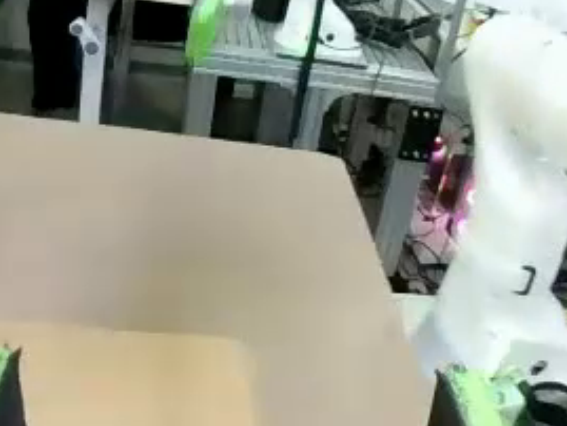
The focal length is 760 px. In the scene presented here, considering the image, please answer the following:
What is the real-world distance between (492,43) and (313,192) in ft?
0.864

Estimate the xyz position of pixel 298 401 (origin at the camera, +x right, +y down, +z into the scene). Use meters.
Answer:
(0.013, 0.146, 0.581)

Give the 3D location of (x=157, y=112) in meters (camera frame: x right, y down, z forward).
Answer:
(-0.471, -0.376, 2.825)

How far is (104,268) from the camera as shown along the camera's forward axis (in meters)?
0.677

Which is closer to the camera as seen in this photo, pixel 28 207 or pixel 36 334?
pixel 36 334

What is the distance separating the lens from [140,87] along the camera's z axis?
2.968 meters

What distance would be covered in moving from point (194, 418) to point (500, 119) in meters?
0.462

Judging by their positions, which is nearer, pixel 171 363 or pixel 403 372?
pixel 171 363

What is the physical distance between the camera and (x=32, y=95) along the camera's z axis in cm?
256.6

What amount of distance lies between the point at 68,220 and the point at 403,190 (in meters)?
1.248

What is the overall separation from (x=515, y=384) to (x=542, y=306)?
0.087m

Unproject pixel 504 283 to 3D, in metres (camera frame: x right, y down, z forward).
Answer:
(0.223, 0.071, 0.745)

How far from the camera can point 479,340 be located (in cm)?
76.9

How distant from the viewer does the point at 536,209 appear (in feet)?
2.370

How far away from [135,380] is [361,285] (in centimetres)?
34.9

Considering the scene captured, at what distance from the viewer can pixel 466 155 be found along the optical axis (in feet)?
6.964

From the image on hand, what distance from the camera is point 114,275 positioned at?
26.47 inches

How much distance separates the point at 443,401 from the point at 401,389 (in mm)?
501

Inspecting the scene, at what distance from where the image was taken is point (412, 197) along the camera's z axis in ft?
6.167

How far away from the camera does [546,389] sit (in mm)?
717

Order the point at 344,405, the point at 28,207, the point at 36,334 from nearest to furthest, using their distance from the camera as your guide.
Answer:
the point at 36,334 → the point at 344,405 → the point at 28,207

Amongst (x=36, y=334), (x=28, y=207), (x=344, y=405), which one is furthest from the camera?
(x=28, y=207)
